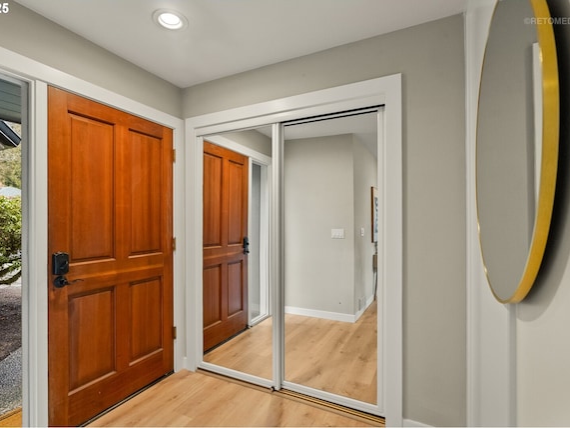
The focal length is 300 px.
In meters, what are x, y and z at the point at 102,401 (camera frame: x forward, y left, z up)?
(1.97, 1.20, -1.23)

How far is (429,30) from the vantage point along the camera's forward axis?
1784mm

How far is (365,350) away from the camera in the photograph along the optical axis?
6.82ft

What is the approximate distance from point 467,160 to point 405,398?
4.70ft

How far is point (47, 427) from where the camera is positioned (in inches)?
66.6

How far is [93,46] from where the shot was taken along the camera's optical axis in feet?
6.51

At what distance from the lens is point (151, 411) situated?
6.53 ft

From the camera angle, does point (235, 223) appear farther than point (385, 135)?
Yes

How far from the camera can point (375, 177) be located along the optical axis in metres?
2.02

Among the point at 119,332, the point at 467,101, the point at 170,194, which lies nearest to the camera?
the point at 467,101

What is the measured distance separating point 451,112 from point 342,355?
5.80 ft

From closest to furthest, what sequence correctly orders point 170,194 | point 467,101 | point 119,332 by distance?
point 467,101 < point 119,332 < point 170,194

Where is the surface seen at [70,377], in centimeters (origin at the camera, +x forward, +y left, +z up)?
(182, 130, -99)

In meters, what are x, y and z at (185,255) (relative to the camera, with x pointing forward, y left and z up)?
(2.60, 0.86, -0.36)

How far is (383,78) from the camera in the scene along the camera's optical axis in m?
1.88

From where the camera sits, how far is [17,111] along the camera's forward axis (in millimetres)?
2646

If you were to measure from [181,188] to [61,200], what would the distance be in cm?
93

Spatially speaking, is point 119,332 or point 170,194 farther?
point 170,194

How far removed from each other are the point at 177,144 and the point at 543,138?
8.08 ft

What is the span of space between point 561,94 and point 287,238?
5.97ft

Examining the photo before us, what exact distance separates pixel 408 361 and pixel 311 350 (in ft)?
2.45

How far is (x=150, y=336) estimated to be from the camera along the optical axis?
7.60 feet

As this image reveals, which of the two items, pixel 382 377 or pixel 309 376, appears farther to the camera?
pixel 309 376
